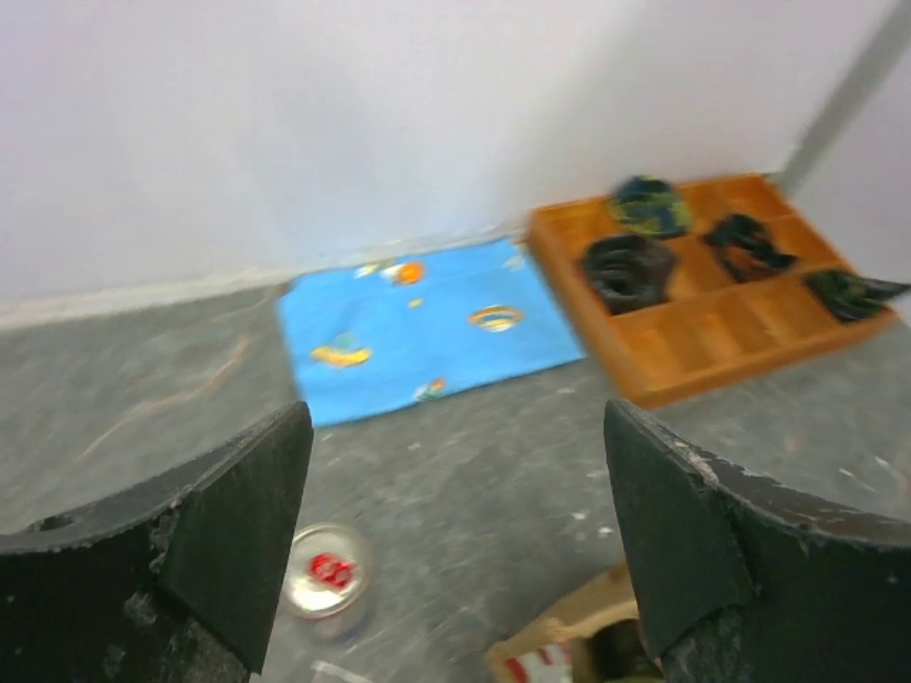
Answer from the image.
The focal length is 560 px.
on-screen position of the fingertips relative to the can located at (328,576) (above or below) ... above
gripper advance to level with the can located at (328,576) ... 1.7 cm
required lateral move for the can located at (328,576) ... left
